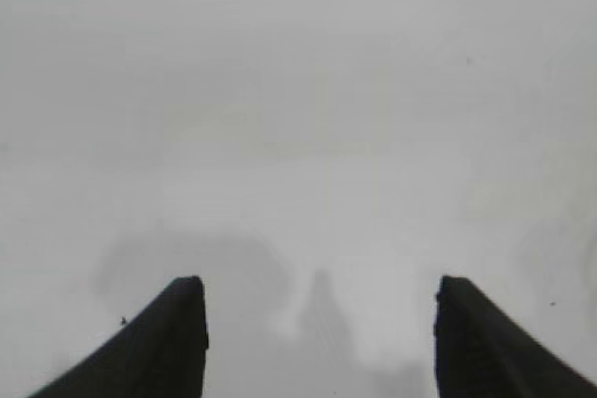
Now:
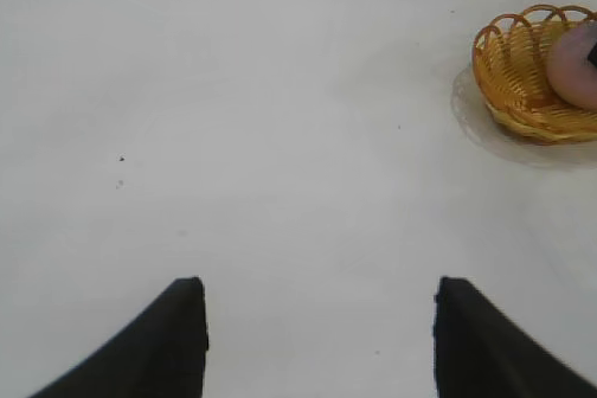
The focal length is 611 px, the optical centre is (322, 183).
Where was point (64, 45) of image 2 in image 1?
[62, 74]
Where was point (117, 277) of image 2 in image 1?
out of view
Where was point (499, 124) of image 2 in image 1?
out of view
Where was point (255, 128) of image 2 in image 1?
[333, 274]
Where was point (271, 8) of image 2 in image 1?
[379, 28]
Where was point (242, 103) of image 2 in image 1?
[317, 222]
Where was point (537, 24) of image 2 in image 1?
out of view
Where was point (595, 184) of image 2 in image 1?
out of view
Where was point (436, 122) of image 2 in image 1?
out of view
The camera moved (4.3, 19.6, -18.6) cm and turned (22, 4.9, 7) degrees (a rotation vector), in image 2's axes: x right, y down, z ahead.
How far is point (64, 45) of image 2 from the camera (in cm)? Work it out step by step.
In image 1: (62, 74)
Lens distortion: small
Corrected for the turn = (62, 74) rotated by (-22, -4.9, -7) degrees = (-5, 350)
Disparity in y = 350 - 45 = 305 px
Pixels from centre = 350 - 183 = 167 px
Depth = (focal length · move down - pixels from centre · move ahead) / disparity = (611 · 19.6 - 167 · (-18.6)) / 305 = (11975.6 - (-3106.2)) / 305 = 15081.8 / 305 = 49.4 cm
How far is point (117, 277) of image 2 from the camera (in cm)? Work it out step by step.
In image 1: out of view, so can't triangulate
Depth ≈ 37.8 cm
